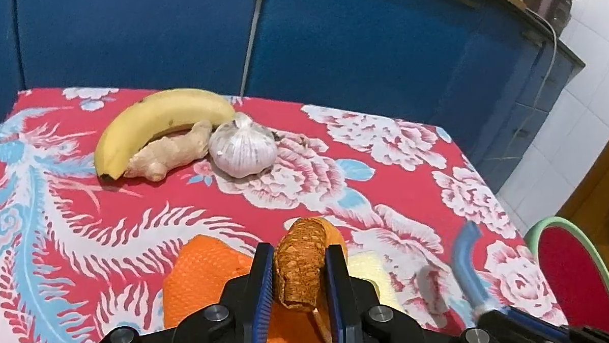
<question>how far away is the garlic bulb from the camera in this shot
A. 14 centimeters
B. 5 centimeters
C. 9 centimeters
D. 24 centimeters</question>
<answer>D</answer>
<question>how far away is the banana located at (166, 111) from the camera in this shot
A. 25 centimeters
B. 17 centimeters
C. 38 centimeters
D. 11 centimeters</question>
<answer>A</answer>
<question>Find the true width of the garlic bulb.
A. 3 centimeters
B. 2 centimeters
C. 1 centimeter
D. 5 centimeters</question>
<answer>D</answer>
